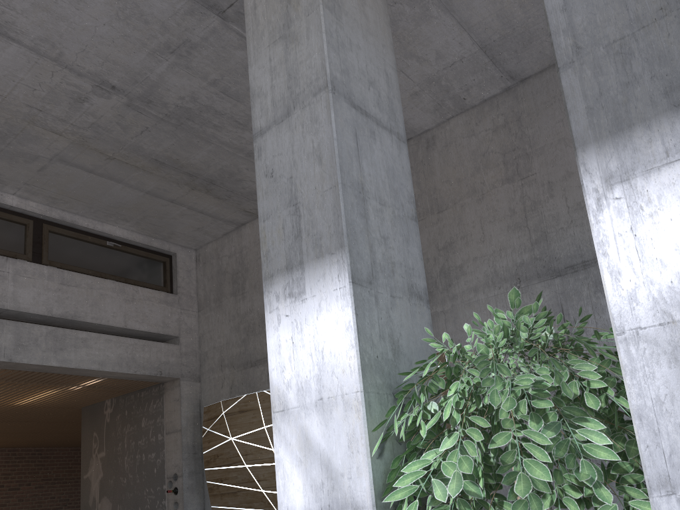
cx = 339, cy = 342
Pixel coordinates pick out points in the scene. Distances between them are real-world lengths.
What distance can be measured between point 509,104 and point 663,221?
15.1ft

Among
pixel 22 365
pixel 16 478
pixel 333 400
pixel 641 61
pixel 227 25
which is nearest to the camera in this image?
pixel 641 61

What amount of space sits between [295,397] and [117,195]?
5.52 metres

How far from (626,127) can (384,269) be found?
89 centimetres

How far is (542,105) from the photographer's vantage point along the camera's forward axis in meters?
5.19

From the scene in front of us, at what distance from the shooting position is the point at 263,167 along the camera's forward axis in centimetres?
223

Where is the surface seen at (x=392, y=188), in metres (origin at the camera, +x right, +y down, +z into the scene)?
(0.20, -0.59, 2.24)

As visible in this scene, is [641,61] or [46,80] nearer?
[641,61]

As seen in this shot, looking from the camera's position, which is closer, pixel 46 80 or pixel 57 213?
pixel 46 80

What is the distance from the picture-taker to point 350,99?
2149 millimetres

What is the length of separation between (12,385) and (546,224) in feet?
20.6

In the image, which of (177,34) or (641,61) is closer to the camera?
(641,61)

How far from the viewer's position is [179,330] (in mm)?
7707

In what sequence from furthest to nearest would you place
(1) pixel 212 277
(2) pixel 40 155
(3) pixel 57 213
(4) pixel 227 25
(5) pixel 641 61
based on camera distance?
(1) pixel 212 277
(3) pixel 57 213
(2) pixel 40 155
(4) pixel 227 25
(5) pixel 641 61

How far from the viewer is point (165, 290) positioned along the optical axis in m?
7.78

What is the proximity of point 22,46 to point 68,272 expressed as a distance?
2.80m

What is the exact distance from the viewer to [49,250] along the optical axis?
6.68 m

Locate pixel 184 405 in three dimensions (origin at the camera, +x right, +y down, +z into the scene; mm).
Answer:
(-1999, 808, 7506)

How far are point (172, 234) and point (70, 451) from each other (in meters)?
8.79

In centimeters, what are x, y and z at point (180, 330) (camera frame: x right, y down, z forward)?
(-211, -16, 772)

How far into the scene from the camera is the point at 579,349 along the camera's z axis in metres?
1.70

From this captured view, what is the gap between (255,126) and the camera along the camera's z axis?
7.52 feet

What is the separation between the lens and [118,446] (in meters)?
8.25
